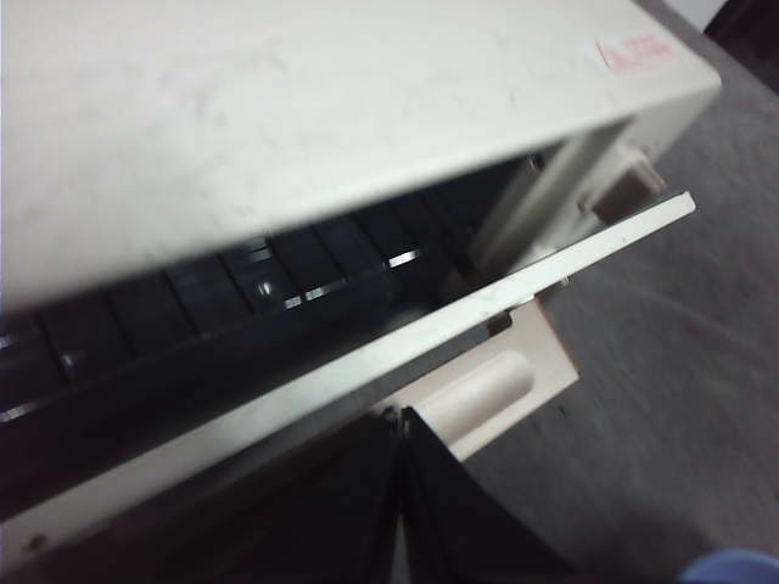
Question: Is the cream steamer @ (242, 122) on the gripper's right or left side?
Answer: left

Question: Up or down relative to the camera picture to get the arm pointing at the cream steamer @ (242, 122)?
Answer: up

Question: how much distance between gripper fingers and the bar handle @ (487, 392)
In inches, please. Round it.
Answer: 3 inches

